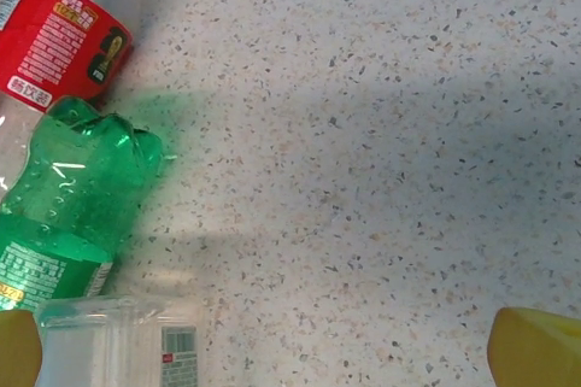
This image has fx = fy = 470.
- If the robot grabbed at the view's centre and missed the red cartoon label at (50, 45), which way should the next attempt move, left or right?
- Left.
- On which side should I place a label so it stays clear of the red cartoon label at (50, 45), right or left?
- Right.
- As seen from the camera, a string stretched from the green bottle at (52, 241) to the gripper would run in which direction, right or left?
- Right.
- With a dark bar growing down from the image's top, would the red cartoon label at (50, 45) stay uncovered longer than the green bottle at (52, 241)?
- No.
